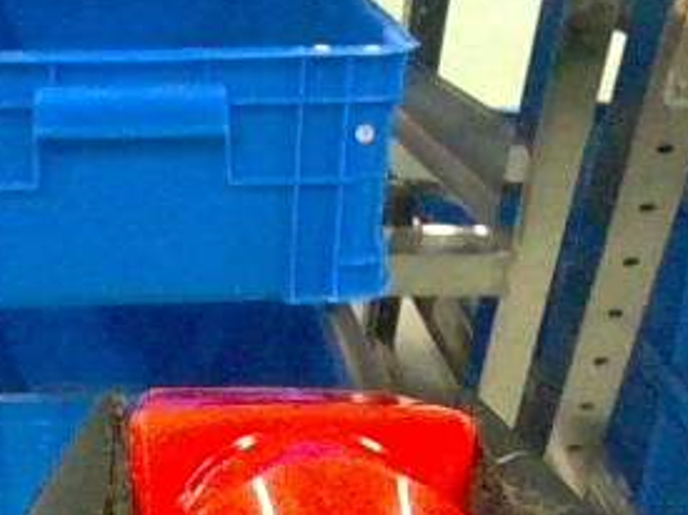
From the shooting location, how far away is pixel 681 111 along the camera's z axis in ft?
2.501

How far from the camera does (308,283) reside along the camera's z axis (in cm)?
62.7

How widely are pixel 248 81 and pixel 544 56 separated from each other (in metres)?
0.236

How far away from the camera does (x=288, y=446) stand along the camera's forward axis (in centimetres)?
8.3

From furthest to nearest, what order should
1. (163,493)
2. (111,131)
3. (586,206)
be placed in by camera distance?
1. (586,206)
2. (111,131)
3. (163,493)

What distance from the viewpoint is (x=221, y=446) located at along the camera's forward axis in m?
0.086

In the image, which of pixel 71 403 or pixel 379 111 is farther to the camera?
pixel 71 403

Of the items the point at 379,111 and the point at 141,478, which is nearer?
the point at 141,478

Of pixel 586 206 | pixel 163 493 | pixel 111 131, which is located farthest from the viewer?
pixel 586 206

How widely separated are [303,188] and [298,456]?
517 mm

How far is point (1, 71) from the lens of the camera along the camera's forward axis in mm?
521

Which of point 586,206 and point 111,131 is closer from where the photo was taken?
point 111,131

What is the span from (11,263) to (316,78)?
21.0 cm

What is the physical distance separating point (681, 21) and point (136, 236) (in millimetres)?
408

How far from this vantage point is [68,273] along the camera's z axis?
589 millimetres

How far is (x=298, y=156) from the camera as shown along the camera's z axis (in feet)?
1.902

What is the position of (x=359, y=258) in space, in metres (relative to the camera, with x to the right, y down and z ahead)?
(0.007, 0.001, 0.627)

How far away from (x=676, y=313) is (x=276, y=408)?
90.3 centimetres

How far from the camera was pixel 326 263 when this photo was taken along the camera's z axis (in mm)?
622

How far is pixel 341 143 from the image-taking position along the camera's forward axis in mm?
584

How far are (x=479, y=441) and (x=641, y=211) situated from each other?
745 millimetres

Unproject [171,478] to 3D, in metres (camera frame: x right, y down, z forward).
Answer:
(-0.015, 0.019, 0.087)

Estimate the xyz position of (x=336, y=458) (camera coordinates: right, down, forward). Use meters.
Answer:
(-0.001, 0.015, 0.078)
